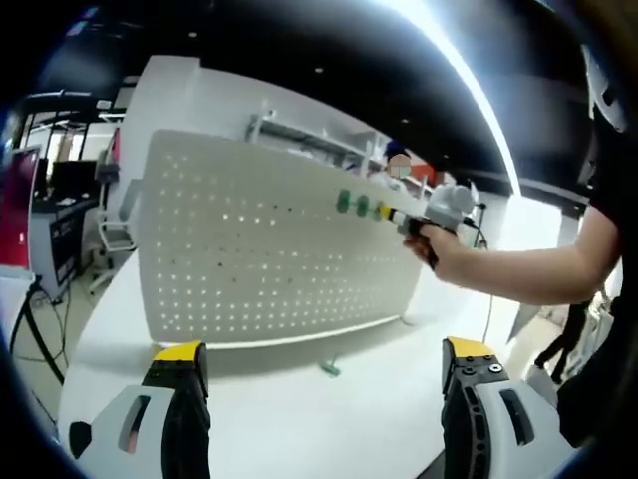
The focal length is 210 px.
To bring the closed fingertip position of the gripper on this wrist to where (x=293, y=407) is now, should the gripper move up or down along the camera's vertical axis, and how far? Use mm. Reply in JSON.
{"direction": "down", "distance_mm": 209}

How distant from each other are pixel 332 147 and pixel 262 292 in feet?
9.105

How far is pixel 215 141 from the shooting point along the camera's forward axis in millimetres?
249

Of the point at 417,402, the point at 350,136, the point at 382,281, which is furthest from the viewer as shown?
the point at 350,136

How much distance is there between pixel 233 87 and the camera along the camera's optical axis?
2.049 meters

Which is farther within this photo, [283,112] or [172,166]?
[283,112]

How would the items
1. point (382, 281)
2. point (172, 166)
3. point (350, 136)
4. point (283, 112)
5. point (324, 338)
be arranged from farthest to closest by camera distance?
point (350, 136), point (283, 112), point (382, 281), point (324, 338), point (172, 166)

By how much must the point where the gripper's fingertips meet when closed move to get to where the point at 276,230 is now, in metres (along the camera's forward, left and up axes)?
(0.217, 0.072, 0.074)

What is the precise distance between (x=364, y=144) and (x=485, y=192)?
395.6 centimetres

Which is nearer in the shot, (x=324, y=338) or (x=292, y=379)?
(x=292, y=379)

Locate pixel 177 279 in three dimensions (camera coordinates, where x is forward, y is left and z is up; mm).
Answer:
(276, 228, -56)

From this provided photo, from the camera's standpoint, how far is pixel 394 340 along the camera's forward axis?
50.8 cm

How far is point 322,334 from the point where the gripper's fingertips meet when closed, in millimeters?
389

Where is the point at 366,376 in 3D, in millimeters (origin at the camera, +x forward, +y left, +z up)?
(362, -89, -267)

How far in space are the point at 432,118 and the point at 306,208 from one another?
3.377 meters

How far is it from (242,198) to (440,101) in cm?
310.8

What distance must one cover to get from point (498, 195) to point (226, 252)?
238.45 inches

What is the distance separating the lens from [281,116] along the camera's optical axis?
2.520 m

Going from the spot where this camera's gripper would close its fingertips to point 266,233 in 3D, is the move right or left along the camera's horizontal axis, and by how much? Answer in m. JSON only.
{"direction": "left", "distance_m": 0.087}

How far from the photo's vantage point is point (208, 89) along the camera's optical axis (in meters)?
1.892

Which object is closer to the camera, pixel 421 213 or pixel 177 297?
pixel 177 297

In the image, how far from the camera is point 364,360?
0.413 meters

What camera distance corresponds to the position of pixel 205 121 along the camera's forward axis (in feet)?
6.715

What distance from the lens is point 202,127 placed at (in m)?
2.055

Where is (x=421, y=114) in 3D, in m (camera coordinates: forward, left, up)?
(2.546, -1.513, 1.988)

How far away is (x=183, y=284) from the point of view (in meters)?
0.283

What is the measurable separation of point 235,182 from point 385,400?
449 millimetres
